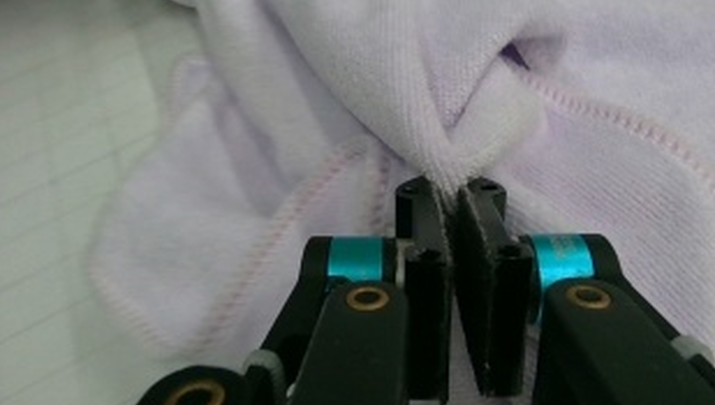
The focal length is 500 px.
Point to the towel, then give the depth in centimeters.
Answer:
[621, 61], 17.1 centimeters

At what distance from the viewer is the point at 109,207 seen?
0.583 feet

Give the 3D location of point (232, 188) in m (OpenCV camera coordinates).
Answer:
(-0.042, -0.005, 0.174)

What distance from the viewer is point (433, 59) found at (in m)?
0.14

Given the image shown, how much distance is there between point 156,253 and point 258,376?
10.5cm

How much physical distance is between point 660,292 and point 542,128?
64mm

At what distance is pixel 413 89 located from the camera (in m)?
0.13

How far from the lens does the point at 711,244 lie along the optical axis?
99mm

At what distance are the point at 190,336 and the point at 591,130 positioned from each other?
0.403ft

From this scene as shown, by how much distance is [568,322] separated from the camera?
0.07 m

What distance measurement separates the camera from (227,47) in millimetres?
198

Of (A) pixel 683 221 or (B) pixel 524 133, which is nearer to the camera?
(A) pixel 683 221

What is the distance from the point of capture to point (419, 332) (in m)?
0.08

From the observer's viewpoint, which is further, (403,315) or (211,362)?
(211,362)

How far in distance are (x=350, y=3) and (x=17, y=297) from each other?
0.484ft

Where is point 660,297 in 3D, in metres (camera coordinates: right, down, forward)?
(0.064, 0.020, 0.101)

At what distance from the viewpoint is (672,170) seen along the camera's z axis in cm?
11.4

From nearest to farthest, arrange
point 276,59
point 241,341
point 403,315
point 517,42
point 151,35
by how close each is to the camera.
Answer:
1. point 403,315
2. point 241,341
3. point 517,42
4. point 276,59
5. point 151,35
